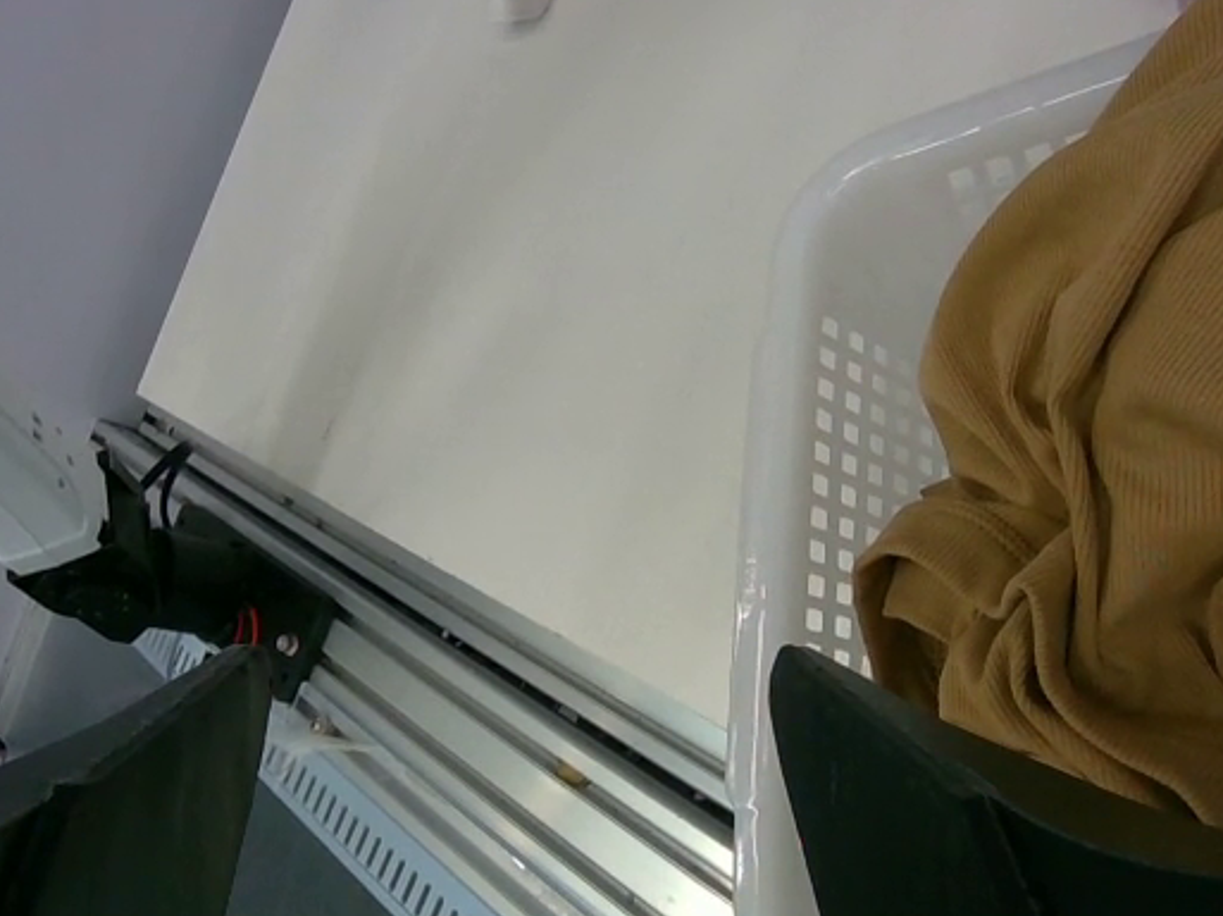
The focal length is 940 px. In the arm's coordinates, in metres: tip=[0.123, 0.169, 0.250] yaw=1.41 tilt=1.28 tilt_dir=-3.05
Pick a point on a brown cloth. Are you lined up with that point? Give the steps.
Brown cloth: pixel (1073, 597)
Where the gripper would land, going straight down: (967, 761)
Error right in the image ≈ 0.058 m
Error up in the image ≈ 0.028 m
Image right, in the arm's axes = (cos(yaw), sin(yaw)) = (cos(1.41), sin(1.41)) = (0.160, 0.987)
Image up, in the arm's axes = (-sin(yaw), cos(yaw)) = (-0.987, 0.160)
Move = error right · image right + error up · image up = 0.058 · (0.160, 0.987) + 0.028 · (-0.987, 0.160) = (-0.018, 0.062) m
Goal = tip + move = (0.123, 0.169) + (-0.018, 0.062) = (0.105, 0.231) m
Distance to move = √((-0.018)² + 0.062²) = 0.065 m
Lined up (within 0.02 m)? 0.065 ≥ 0.02, so no
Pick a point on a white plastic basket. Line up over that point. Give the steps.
White plastic basket: pixel (878, 232)
Where the gripper would land, going straight down: (967, 761)
Error right in the image ≈ 0.024 m (as if seen from straight overhead; perspective puts the point's pixel left of the landing spot)
Error up in the image ≈ 0.154 m
Image right, in the arm's axes = (cos(yaw), sin(yaw)) = (cos(1.41), sin(1.41)) = (0.160, 0.987)
Image up, in the arm's axes = (-sin(yaw), cos(yaw)) = (-0.987, 0.160)
Move = error right · image right + error up · image up = 0.024 · (0.160, 0.987) + 0.154 · (-0.987, 0.160) = (-0.148, 0.048) m
Goal = tip + move = (0.123, 0.169) + (-0.148, 0.048) = (-0.025, 0.217) m
Distance to move = √((-0.148)² + 0.048²) = 0.156 m
Lined up before moving (within 0.02 m)? 0.156 ≥ 0.02, so no
